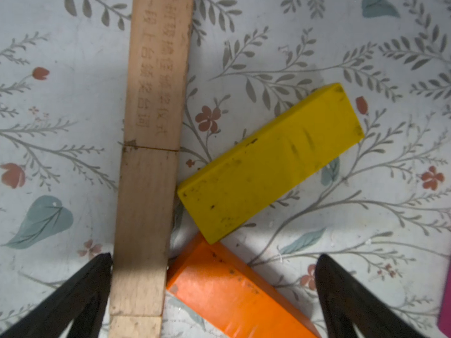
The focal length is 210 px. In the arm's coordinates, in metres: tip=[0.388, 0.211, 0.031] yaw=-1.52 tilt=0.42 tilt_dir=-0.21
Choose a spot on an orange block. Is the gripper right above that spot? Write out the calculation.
Orange block: pixel (233, 294)
Where the gripper would land: (215, 258)
Error right in the picture ~ 0.009 m
Error up in the picture ~ -0.018 m
Picture right, in the arm's axes = (cos(yaw), sin(yaw)) = (cos(-1.52), sin(-1.52)) = (0.051, -0.999)
Picture up, in the arm's axes = (-sin(yaw), cos(yaw)) = (0.999, 0.051)
Move = error right * picture right + error up * picture up = 0.009 * (0.051, -0.999) + (-0.018) * (0.999, 0.051) = (-0.018, -0.010) m
New position = tip + move = (0.388, 0.211) + (-0.018, -0.010) = (0.370, 0.201) m
Distance to move = sqrt((-0.018)**2 + (-0.010)**2) = 0.021 m
Lined up (within 0.02 m)? 0.021 >= 0.02, so no
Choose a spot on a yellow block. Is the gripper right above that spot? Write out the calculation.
Yellow block: pixel (272, 161)
Where the gripper would land: (215, 258)
Error right in the picture ~ 0.026 m
Error up in the picture ~ 0.044 m
Picture right, in the arm's axes = (cos(yaw), sin(yaw)) = (cos(-1.52), sin(-1.52)) = (0.051, -0.999)
Picture up, in the arm's axes = (-sin(yaw), cos(yaw)) = (0.999, 0.051)
Move = error right * picture right + error up * picture up = 0.026 * (0.051, -0.999) + 0.044 * (0.999, 0.051) = (0.045, -0.024) m
New position = tip + move = (0.388, 0.211) + (0.045, -0.024) = (0.433, 0.187) m
Distance to move = sqrt(0.045**2 + (-0.024)**2) = 0.051 m
Lined up (within 0.02 m)? 0.051 >= 0.02, so no
